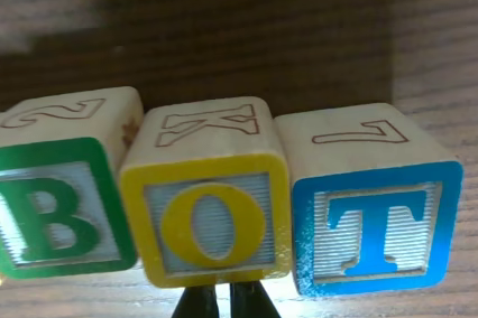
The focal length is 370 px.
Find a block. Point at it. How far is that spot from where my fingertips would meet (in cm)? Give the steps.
Where the fingertips would meet: at (211, 289), depth ≈ 9.5 cm
Block: at (204, 170), depth ≈ 6.3 cm
Forward = object depth - fingertip depth = 6.3 - 9.5 = -3.2 cm
Right of the fingertips ≈ -0.1 cm
Down from the fingertips ≈ -3.2 cm
Total distance = sqrt(forward^2 + right^2 + down^2) = sqrt((-3.2)^2 + (-0.1)^2 + (-3.2)^2) = 4.5 cm
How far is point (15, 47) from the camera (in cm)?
8.4
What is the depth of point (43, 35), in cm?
8.3
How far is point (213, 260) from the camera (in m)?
0.07
